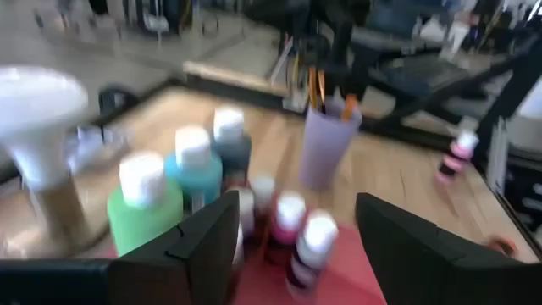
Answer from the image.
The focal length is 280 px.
Depth estimate for the spot at pixel 216,24, please.
A) 2.629 m
B) 4.942 m
C) 9.289 m
B

Checking: how far is the spot at pixel 266,26 from the spot at pixel 278,258?
A) 0.277 m
B) 0.148 m
A

Say how much deeper the spot at pixel 141,20 sits than the spot at pixel 406,142.
A) 14.999 m
B) 3.213 m
C) 6.942 m
D) 1.487 m
B

Between the spot at pixel 278,258 and the spot at pixel 456,251, which is nearer the lens?
A) the spot at pixel 278,258
B) the spot at pixel 456,251
B

Estimate the distance that separates the spot at pixel 216,24 and the spot at pixel 141,20.
A) 1.452 m
B) 2.566 m
A

I'd like to know the distance between the spot at pixel 456,251 and the spot at pixel 406,142.
A) 0.625 m
B) 1.368 m
A

